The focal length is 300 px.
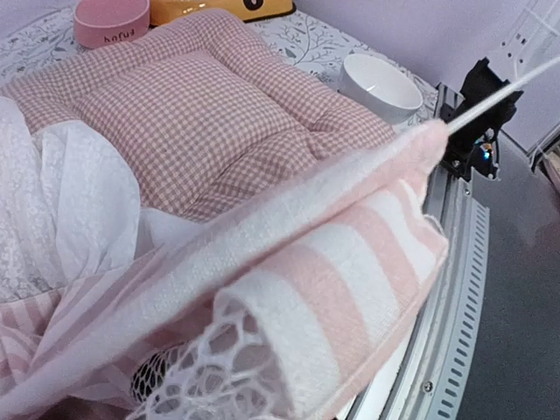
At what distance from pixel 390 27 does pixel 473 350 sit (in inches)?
24.12

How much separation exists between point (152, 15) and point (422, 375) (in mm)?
602

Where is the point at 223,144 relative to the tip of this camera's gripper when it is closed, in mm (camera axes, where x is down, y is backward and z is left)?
(-103, -147, 45)

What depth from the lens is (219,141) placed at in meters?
0.239

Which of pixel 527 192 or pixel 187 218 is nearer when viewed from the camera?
pixel 187 218

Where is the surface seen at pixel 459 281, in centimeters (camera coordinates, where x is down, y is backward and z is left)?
(8.4, -28.5, -20.4)

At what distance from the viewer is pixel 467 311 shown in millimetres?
266

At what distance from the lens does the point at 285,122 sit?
0.286m

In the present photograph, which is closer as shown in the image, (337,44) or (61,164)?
(61,164)

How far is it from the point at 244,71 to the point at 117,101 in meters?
0.149

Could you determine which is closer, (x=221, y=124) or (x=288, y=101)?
(x=221, y=124)

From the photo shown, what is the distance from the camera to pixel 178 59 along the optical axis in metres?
0.281

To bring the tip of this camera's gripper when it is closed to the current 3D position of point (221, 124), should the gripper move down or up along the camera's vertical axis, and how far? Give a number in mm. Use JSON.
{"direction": "up", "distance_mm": 121}

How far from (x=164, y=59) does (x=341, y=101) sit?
0.209 m

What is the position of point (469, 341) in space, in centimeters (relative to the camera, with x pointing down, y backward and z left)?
(14.2, -24.7, -20.1)

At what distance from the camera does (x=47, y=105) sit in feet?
0.669

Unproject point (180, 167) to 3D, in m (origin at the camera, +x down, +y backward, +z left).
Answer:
(-0.030, -0.223, 0.075)

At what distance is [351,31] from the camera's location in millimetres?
580

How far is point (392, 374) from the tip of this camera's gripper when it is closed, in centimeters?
18.1

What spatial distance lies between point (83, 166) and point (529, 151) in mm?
828

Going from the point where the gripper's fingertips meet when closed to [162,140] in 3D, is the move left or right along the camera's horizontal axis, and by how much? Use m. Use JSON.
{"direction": "left", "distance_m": 0.093}

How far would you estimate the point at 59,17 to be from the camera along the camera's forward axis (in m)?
0.377

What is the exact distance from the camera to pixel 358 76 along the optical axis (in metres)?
0.370

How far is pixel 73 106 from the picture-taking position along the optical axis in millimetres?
237

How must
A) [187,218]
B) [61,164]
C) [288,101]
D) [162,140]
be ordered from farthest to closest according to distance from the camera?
[288,101]
[162,140]
[187,218]
[61,164]

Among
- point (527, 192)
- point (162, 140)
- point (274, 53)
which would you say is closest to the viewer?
point (162, 140)

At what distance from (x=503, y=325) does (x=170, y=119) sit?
0.423 metres
